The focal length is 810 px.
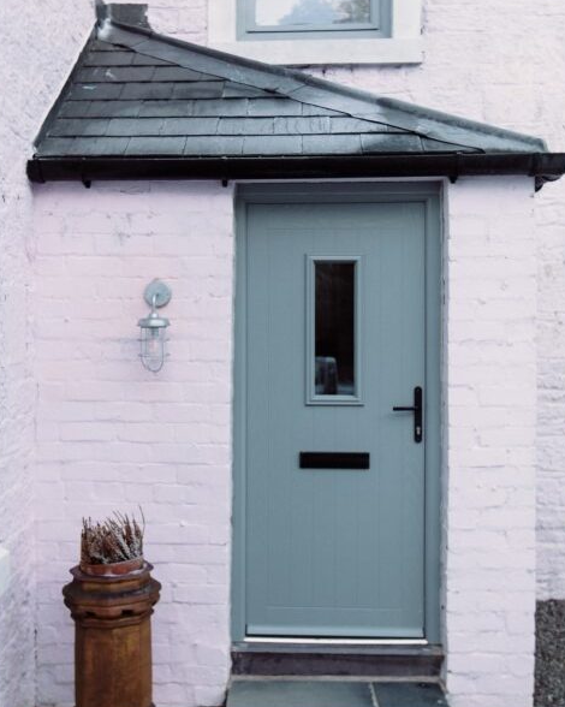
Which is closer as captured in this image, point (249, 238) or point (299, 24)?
point (249, 238)

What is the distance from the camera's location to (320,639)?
4194mm

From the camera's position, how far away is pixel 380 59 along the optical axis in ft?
16.5

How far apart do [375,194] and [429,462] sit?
137cm

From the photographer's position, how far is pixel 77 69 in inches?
171

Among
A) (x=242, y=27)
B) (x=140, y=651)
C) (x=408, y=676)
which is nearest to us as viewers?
(x=140, y=651)

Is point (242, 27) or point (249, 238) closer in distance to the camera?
point (249, 238)

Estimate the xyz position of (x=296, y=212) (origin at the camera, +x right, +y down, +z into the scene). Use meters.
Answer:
(0.07, -0.72, 4.08)

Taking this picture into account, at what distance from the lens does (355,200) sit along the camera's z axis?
13.3 feet

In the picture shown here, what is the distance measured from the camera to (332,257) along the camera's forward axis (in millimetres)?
4090

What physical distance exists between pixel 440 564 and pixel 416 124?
2.16 metres

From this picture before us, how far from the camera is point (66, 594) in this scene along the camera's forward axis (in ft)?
11.1

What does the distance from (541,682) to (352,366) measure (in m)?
1.88

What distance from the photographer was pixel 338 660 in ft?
13.4

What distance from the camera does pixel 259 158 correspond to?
368 centimetres

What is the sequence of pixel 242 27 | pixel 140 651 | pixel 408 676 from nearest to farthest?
pixel 140 651
pixel 408 676
pixel 242 27

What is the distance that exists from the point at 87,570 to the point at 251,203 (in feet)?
6.24

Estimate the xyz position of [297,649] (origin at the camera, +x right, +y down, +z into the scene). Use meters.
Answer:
(0.07, 1.45, 4.10)

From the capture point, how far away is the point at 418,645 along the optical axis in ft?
13.5

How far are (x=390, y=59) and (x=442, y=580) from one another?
10.2 feet

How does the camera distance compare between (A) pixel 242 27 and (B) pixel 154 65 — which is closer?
(B) pixel 154 65

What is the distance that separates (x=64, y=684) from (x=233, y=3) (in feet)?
13.3

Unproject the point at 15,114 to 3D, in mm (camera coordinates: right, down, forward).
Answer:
(-1191, -1062, 3492)
